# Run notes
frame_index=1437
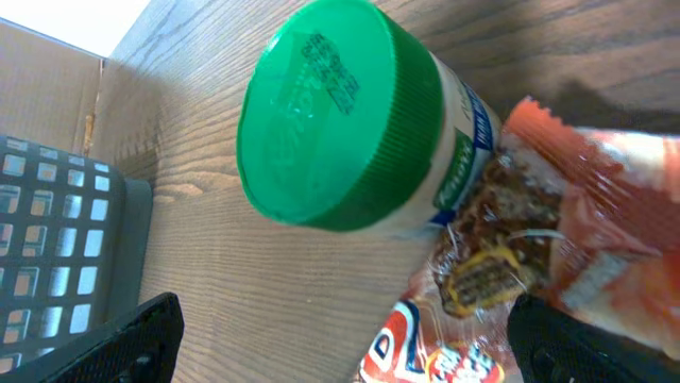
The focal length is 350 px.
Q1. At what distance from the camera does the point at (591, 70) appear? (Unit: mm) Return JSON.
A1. {"value_mm": 123}

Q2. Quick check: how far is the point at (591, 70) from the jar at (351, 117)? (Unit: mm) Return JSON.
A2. {"value_mm": 98}

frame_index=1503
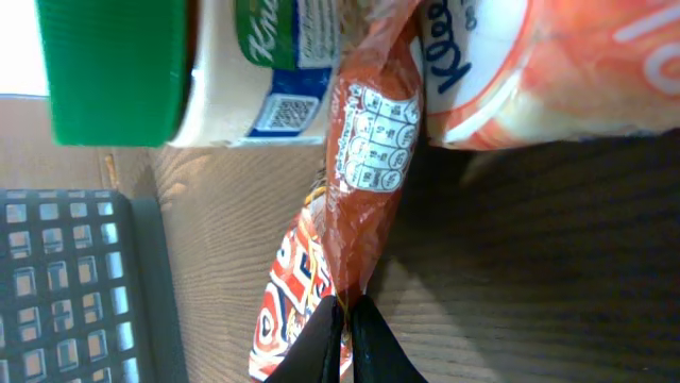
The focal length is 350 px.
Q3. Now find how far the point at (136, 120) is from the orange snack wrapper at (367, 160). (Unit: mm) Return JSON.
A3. {"value_mm": 51}

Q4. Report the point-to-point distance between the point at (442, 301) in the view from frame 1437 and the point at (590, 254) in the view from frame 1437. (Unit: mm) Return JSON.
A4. {"value_mm": 44}

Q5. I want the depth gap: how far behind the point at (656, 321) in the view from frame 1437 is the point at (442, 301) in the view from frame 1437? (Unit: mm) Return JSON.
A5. {"value_mm": 29}

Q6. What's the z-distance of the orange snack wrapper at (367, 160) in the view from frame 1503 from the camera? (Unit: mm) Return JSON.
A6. {"value_mm": 70}

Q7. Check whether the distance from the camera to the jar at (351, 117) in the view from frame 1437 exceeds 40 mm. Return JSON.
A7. {"value": true}

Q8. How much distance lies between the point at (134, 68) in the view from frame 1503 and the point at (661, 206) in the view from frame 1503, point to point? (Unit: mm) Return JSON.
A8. {"value_mm": 101}

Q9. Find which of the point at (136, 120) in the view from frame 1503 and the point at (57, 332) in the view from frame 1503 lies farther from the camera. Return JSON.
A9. {"value": "point at (57, 332) in the view from frame 1503"}

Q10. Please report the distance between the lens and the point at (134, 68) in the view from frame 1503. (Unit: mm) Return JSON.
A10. {"value_mm": 66}

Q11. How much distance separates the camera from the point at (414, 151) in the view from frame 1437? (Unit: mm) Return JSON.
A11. {"value_mm": 88}

